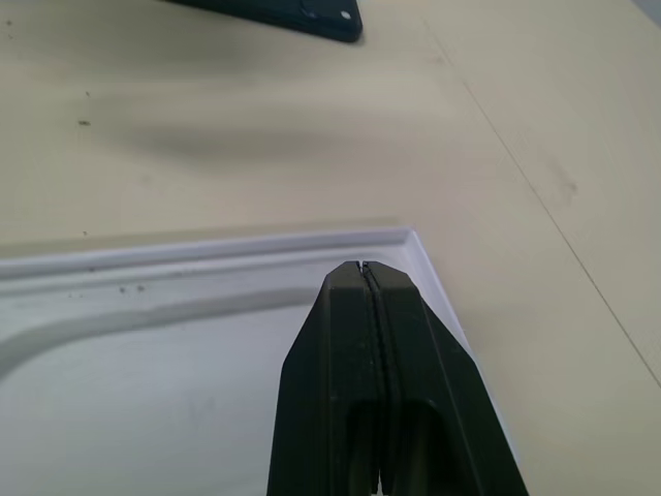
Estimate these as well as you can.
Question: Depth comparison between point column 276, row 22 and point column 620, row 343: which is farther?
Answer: Point column 276, row 22

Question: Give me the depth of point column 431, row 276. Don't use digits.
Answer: Eighteen centimetres

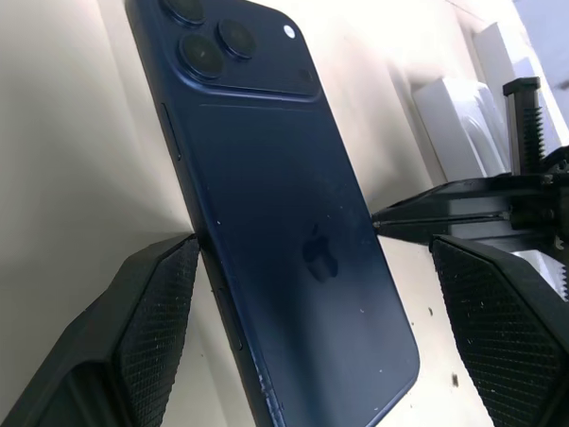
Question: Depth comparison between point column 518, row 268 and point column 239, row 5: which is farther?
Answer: Point column 239, row 5

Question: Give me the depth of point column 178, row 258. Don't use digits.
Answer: Nine centimetres

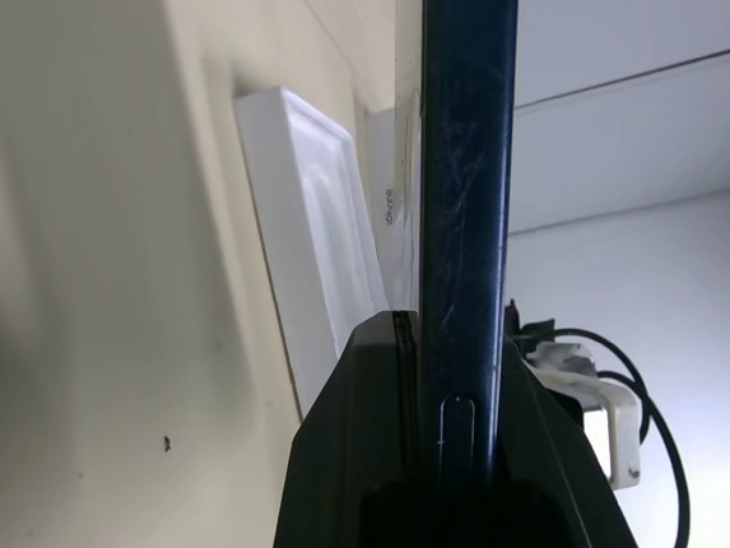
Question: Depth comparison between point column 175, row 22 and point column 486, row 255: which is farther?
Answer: Point column 175, row 22

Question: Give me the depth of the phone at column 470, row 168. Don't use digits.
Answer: Six centimetres

